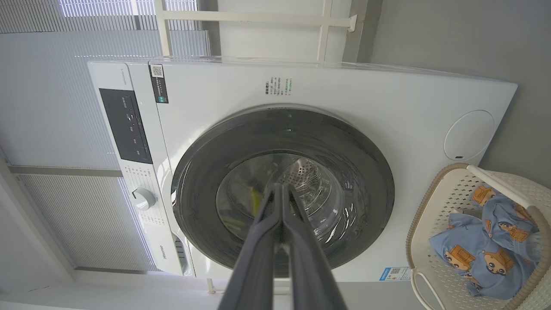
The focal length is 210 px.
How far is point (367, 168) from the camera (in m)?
0.389
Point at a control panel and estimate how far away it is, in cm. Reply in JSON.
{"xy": [125, 125], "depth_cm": 40.7}
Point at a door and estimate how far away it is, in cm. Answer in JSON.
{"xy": [197, 172], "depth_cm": 40.2}
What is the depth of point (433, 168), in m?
0.440
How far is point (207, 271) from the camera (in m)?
0.597
